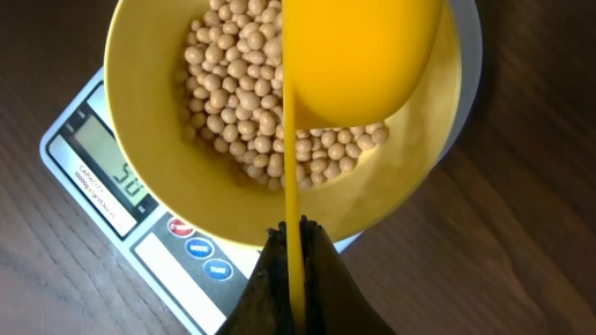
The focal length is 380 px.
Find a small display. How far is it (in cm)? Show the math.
Pixel: (96, 140)
Edge pixels: (82, 125), (144, 196)
Span in pixels = sqrt((144 - 82)**2 + (196 - 125)**2) = 94 px
Real span ~ 5.1 cm
Distance from the camera = focal length * real span / span in pixels = 380 * 5.1 / 94 = 20.6 cm
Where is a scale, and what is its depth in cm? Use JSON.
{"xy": [193, 266], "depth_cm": 19.3}
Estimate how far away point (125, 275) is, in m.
0.215
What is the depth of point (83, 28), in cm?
22.0
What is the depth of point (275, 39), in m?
0.154
